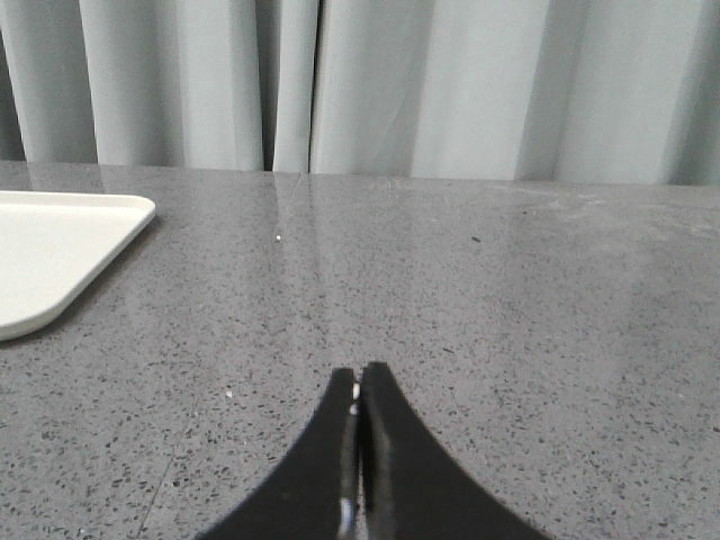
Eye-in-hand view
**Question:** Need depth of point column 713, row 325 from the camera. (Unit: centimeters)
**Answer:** The depth is 33.8 cm.

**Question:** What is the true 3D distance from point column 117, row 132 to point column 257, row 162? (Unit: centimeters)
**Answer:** Best guess: 15.9 cm.

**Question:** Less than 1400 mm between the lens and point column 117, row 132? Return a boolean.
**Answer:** true

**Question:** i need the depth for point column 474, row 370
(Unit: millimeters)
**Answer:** Roughly 284 mm from the viewpoint.

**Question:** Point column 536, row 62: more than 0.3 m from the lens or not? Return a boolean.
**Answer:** true

